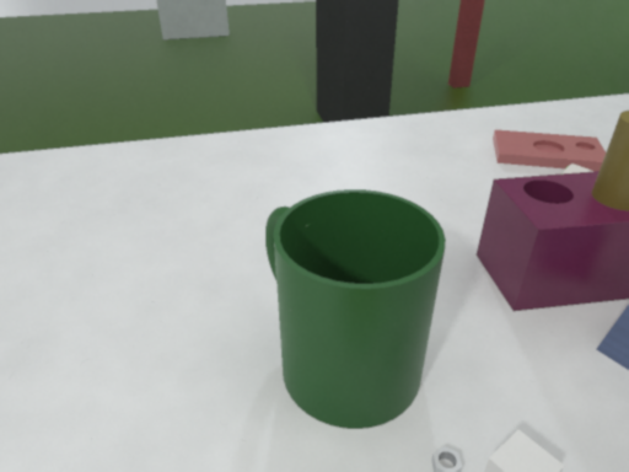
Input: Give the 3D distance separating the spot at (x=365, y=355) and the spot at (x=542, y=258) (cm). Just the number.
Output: 15.1
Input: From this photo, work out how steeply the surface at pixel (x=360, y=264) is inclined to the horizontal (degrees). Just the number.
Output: 90
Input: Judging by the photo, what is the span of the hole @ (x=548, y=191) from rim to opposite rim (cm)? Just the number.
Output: 3.2
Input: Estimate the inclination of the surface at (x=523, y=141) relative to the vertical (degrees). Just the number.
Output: 90
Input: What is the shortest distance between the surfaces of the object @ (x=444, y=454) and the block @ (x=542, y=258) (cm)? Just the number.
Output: 12.5
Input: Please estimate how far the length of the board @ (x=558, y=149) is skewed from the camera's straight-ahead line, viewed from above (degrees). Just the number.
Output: 78
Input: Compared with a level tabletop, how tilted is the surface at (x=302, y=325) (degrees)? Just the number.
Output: 90
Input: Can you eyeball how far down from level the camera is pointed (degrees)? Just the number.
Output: 35
